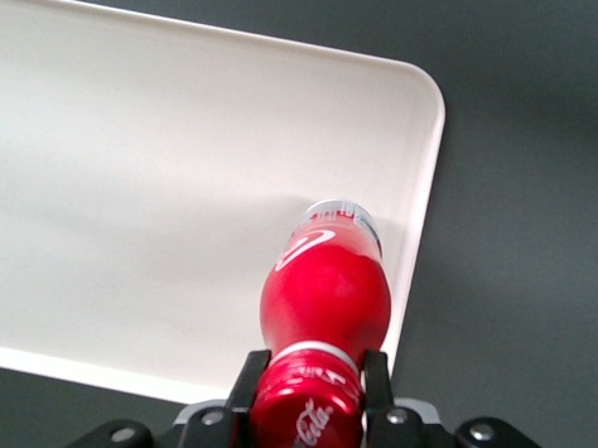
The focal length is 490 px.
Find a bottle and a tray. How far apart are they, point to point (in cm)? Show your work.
Bottle: at (326, 302), depth ≈ 16.0 cm
Tray: at (131, 160), depth ≈ 35.1 cm
Difference across the image ≈ 16.1 cm
Depth difference = 35.1 − 16.0 = 19.1 cm
Distance = √(difference across the image² + depth difference²) = √(16.1² + 19.1²) = 25.0 cm
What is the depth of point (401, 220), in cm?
35.4
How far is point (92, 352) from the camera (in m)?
0.363
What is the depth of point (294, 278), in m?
0.172
